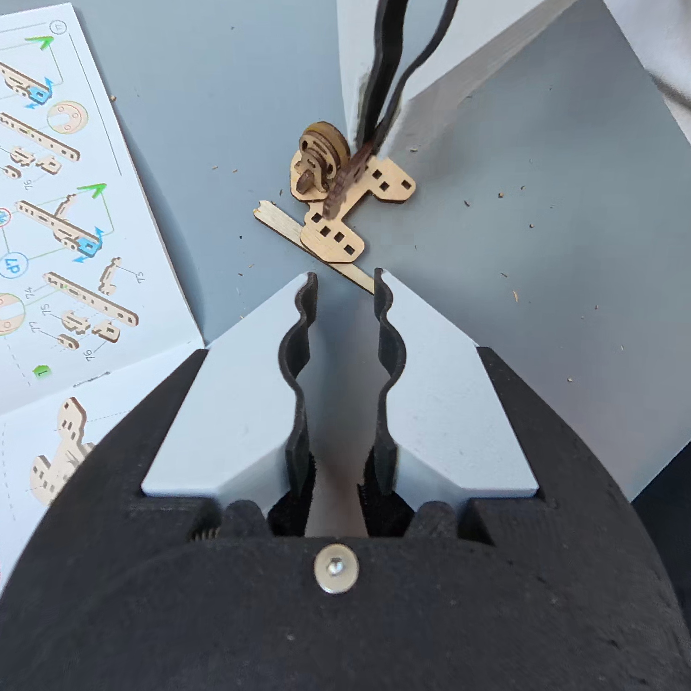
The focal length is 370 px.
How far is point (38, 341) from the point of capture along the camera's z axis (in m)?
0.136

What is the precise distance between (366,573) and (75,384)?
0.137m

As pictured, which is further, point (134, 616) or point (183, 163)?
point (183, 163)

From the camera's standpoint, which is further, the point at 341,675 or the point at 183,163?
the point at 183,163

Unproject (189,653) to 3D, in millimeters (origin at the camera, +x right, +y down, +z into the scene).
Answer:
(-18, 35, 47)

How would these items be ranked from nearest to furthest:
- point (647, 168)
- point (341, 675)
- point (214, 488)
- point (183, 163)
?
point (341, 675) < point (214, 488) < point (183, 163) < point (647, 168)

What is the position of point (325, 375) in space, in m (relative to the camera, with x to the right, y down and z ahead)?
(-0.008, 0.011, 0.157)

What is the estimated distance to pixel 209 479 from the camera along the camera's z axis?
6.8 centimetres

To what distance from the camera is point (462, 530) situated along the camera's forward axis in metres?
0.068

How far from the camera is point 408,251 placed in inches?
6.48

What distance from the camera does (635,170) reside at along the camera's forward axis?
185mm

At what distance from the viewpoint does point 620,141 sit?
0.184m

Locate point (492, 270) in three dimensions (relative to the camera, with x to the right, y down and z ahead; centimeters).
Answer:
(6.9, -3.6, 17.0)

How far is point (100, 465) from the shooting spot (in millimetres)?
71

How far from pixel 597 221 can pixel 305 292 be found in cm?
15.9

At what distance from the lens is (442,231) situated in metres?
0.167

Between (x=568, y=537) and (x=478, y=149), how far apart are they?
171 mm

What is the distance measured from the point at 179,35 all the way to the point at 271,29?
0.040 metres

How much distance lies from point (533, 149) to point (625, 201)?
0.055m

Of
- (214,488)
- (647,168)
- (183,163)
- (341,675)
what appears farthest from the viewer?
(647,168)

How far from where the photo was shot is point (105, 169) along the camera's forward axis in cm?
14.3

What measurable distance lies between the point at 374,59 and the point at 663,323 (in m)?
0.188
